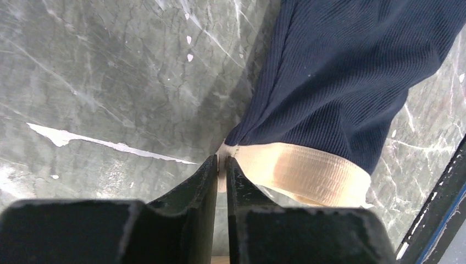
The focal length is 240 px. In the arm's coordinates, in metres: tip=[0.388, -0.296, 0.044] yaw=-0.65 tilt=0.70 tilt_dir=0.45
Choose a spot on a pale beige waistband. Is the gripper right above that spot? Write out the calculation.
Pale beige waistband: at (309, 174)
Where the gripper would land: (210, 147)
Error right in the image: about 0.060 m
Error up in the image: about -0.015 m
Image right, in the arm's axes = (cos(yaw), sin(yaw)) = (cos(-0.65), sin(-0.65)) = (0.796, -0.605)
Image up, in the arm's axes = (-sin(yaw), cos(yaw)) = (0.605, 0.796)
Move = error right * image right + error up * image up = 0.060 * (0.796, -0.605) + (-0.015) * (0.605, 0.796) = (0.039, -0.048) m
Goal = tip + move = (0.388, -0.296) + (0.039, -0.048) = (0.427, -0.344) m
Length of the move = sqrt(0.039^2 + (-0.048)^2) = 0.062 m
Lined up (within 0.02 m)? 0.062 >= 0.02, so no
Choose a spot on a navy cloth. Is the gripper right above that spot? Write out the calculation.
Navy cloth: at (356, 49)
Where the gripper would land: (210, 147)
Error right in the image: about 0.112 m
Error up in the image: about 0.071 m
Image right, in the arm's axes = (cos(yaw), sin(yaw)) = (cos(-0.65), sin(-0.65)) = (0.796, -0.605)
Image up, in the arm's axes = (-sin(yaw), cos(yaw)) = (0.605, 0.796)
Move = error right * image right + error up * image up = 0.112 * (0.796, -0.605) + 0.071 * (0.605, 0.796) = (0.132, -0.011) m
Goal = tip + move = (0.388, -0.296) + (0.132, -0.011) = (0.520, -0.307) m
Length of the move = sqrt(0.132^2 + (-0.011)^2) = 0.132 m
Lined up (within 0.02 m)? 0.132 >= 0.02, so no
